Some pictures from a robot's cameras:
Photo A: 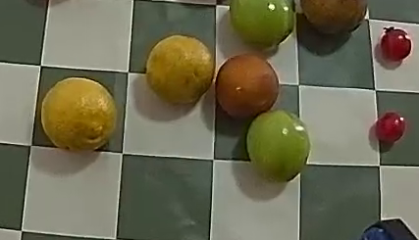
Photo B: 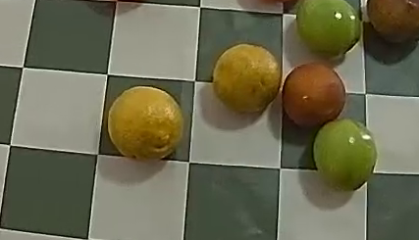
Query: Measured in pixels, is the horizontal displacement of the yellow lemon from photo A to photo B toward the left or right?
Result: right
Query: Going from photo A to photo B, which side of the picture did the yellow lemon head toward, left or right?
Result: right
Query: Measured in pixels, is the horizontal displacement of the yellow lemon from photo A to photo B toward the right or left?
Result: right
